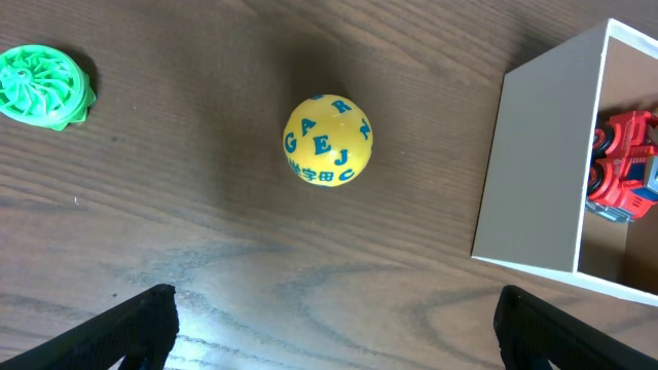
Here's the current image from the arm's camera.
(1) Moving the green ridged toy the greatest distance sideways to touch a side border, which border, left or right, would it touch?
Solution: Right
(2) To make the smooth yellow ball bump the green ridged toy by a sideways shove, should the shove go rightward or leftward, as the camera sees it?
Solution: Leftward
